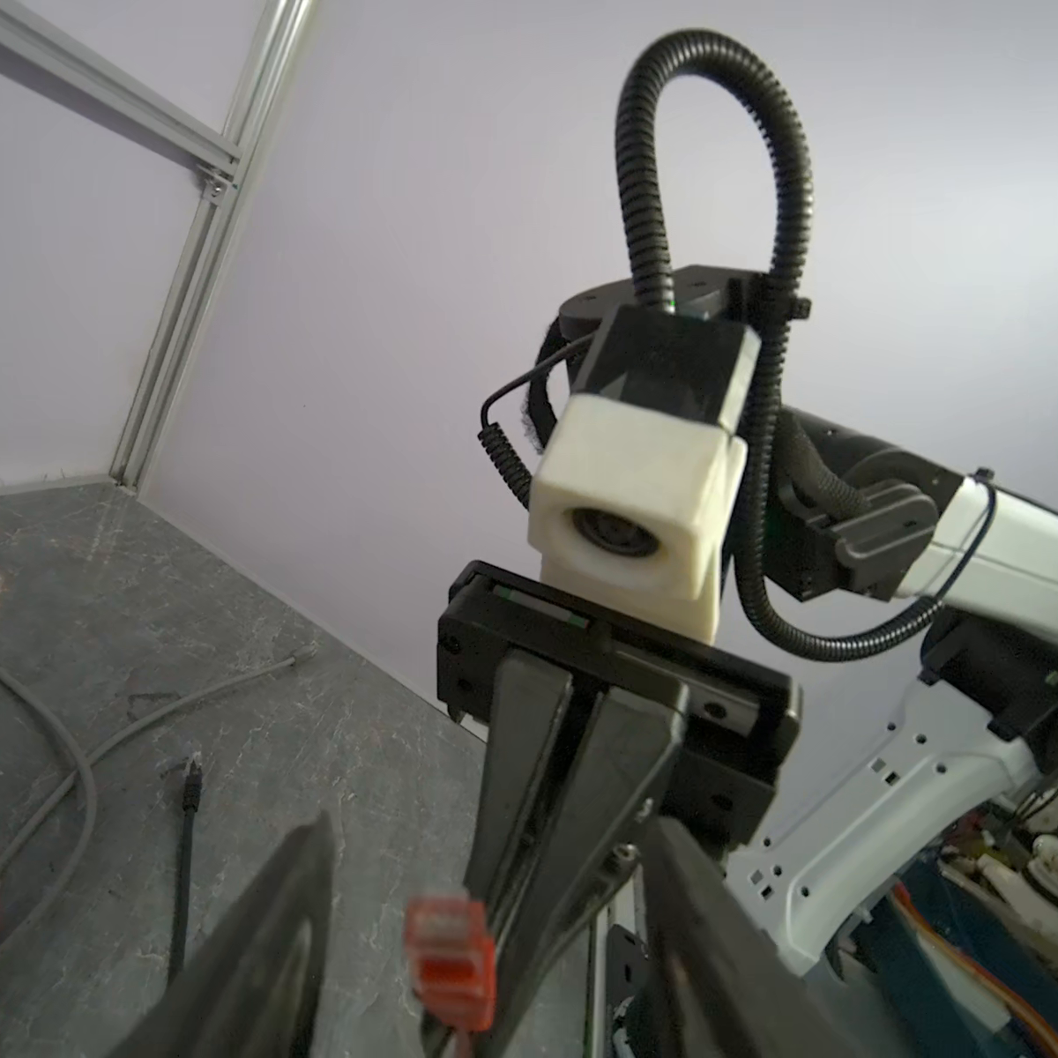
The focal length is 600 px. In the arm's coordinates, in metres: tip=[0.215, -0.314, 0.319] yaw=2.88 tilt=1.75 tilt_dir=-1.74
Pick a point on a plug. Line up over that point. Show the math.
Plug: at (448, 957)
Going straight down, the gripper lands at: (447, 906)
Gap right in the picture ~ 0.002 m
Gap up in the picture ~ -0.005 m
Picture right, in the arm's axes = (cos(yaw), sin(yaw)) = (cos(2.88), sin(2.88)) = (-0.966, 0.259)
Picture up, in the arm's axes = (-sin(yaw), cos(yaw)) = (-0.259, -0.966)
Move = gap right * picture right + gap up * picture up = 0.002 * (-0.966, 0.259) + (-0.005) * (-0.259, -0.966) = (-0.001, 0.005) m
Goal = tip + move = (0.215, -0.314) + (-0.001, 0.005) = (0.214, -0.309) m
Length of the move = sqrt((-0.001)**2 + 0.005**2) = 0.005 m
Lined up to begin with (within 0.02 m)? 0.005 < 0.02, so yes
